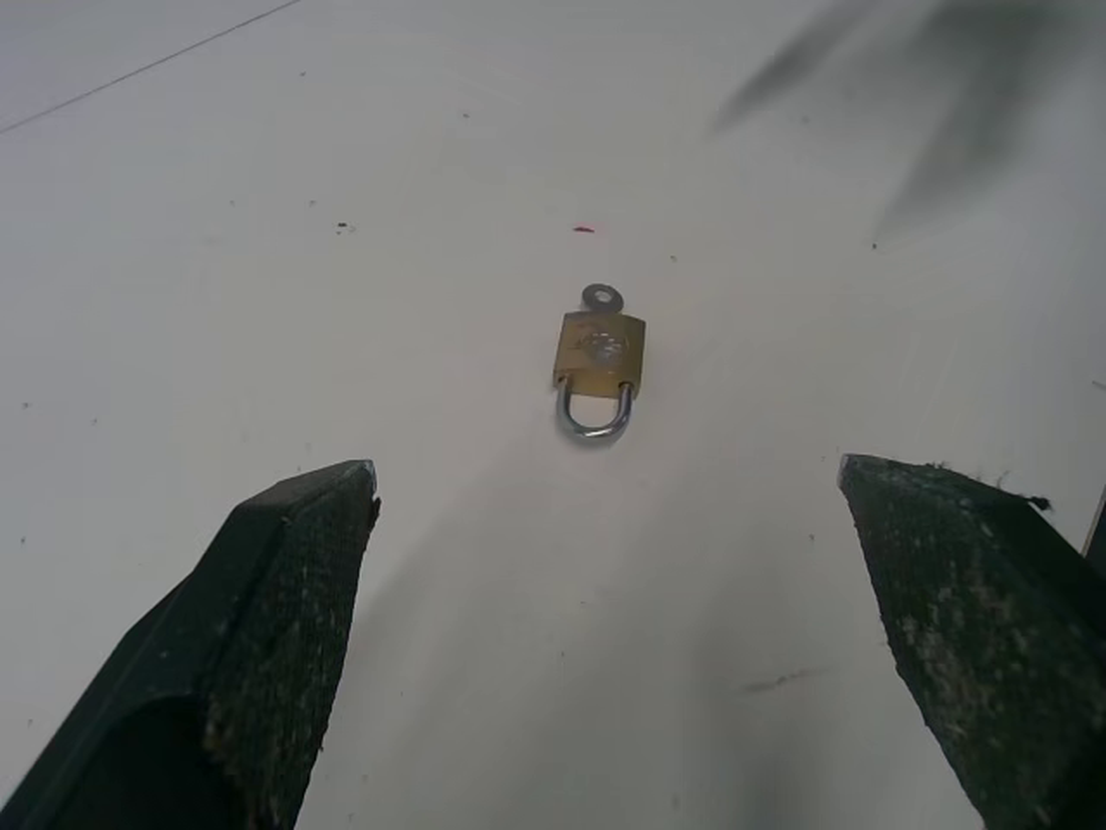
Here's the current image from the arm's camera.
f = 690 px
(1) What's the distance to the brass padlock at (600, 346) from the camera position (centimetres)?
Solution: 17.4 cm
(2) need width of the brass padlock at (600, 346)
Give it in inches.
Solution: 0.9 in
